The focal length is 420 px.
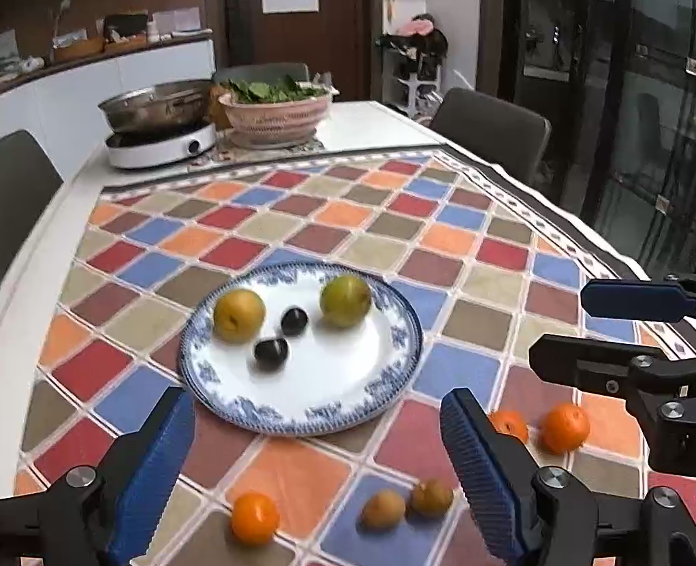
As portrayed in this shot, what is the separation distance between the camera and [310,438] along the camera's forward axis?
0.983 feet

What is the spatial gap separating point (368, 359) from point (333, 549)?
172 mm

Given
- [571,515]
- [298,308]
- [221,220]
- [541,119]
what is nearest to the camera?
[571,515]

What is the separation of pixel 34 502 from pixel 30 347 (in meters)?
0.403

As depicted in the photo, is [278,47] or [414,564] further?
[278,47]

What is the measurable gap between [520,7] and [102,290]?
6.909 feet

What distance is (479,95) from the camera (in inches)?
36.41

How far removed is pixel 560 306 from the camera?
1.419 ft

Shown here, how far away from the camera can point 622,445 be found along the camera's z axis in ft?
0.925

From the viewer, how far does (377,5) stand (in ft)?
6.638

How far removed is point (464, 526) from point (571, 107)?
5.839 ft

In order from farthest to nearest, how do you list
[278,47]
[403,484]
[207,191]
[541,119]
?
1. [278,47]
2. [541,119]
3. [207,191]
4. [403,484]

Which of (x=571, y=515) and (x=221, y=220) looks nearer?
(x=571, y=515)

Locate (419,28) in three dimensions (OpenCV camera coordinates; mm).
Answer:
(415, -1395, 1986)

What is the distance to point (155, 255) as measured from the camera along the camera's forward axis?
1.660ft

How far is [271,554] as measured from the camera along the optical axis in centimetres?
22.3

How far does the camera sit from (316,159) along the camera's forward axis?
2.581ft

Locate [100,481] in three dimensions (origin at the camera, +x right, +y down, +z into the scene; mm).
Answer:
(-51, 42, 69)

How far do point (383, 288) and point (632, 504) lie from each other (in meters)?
0.367

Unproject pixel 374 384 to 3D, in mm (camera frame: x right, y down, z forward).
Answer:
(22, 82, 333)

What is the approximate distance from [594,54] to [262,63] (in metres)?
1.780

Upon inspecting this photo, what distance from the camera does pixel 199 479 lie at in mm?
264
